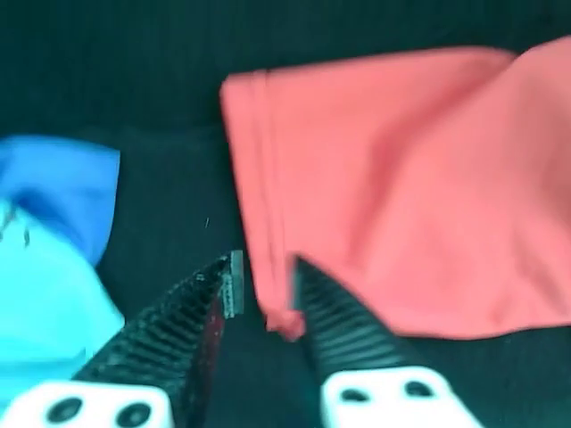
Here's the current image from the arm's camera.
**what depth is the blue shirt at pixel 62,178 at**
7.7in

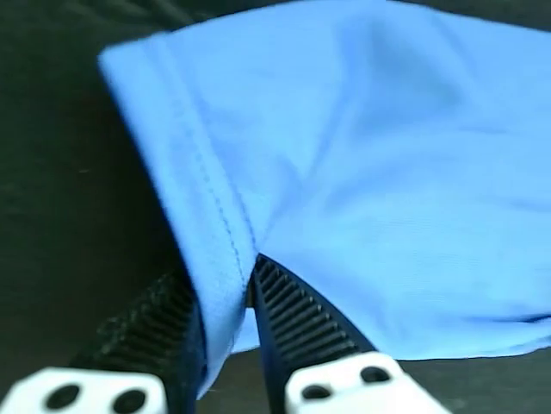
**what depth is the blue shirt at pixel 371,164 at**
6.1in

